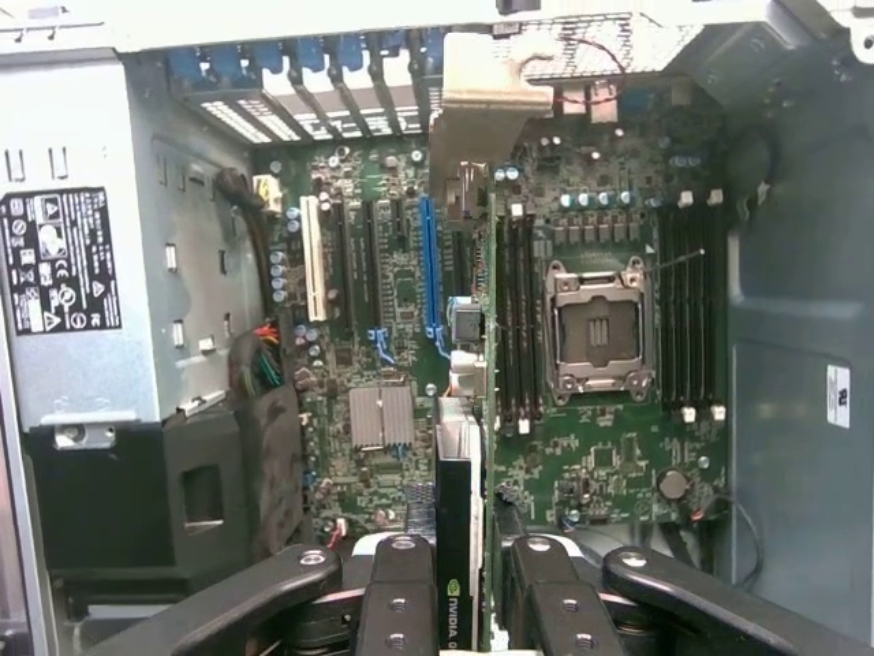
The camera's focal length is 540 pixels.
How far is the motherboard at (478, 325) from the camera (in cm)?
37.8
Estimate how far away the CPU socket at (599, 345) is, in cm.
38.0
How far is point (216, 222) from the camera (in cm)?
32.1
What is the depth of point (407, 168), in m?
0.38
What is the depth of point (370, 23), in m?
0.23
